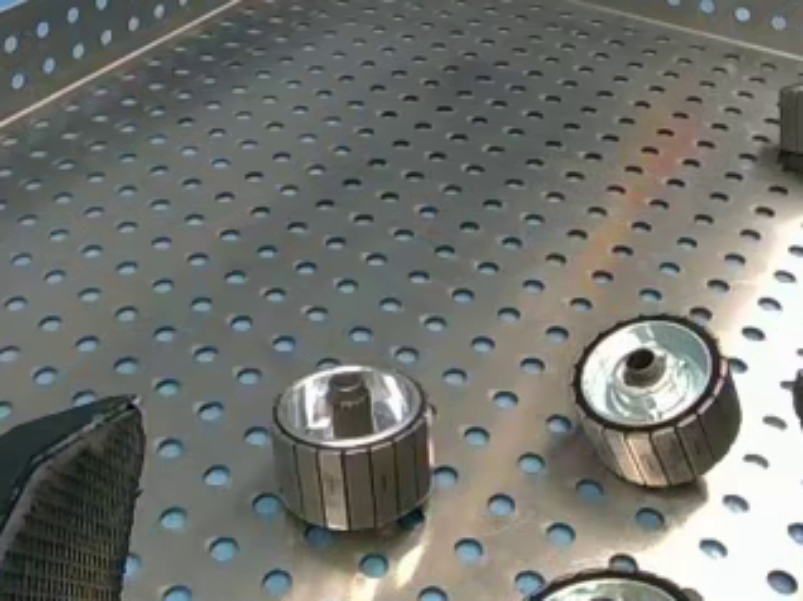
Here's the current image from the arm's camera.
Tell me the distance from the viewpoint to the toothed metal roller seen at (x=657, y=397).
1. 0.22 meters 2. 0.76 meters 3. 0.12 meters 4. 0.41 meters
1
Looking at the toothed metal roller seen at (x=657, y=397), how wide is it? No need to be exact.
0.03 meters.
